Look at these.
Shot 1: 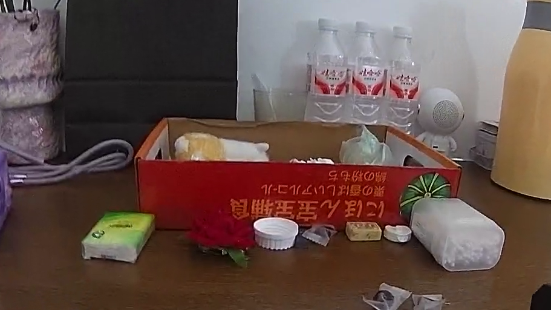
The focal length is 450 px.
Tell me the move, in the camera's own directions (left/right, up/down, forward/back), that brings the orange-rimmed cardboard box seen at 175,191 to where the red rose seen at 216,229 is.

right by 1.5 inches, down by 1.3 inches, back by 1.8 inches

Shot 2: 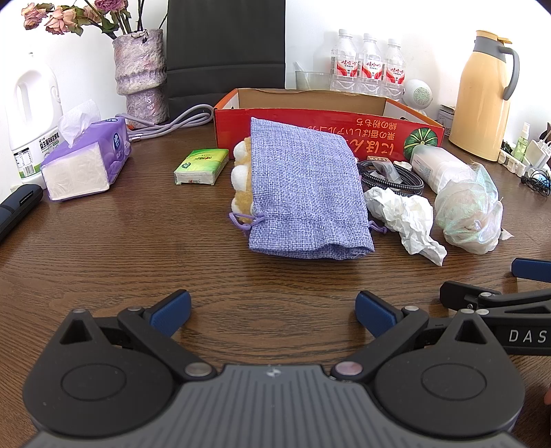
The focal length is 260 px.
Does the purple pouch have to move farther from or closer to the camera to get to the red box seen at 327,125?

farther

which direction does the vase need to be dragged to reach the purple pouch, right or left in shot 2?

right

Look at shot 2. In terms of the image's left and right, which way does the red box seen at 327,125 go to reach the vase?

left

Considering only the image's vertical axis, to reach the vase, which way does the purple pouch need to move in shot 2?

up

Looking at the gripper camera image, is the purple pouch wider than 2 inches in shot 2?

yes

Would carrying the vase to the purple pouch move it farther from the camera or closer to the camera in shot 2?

closer

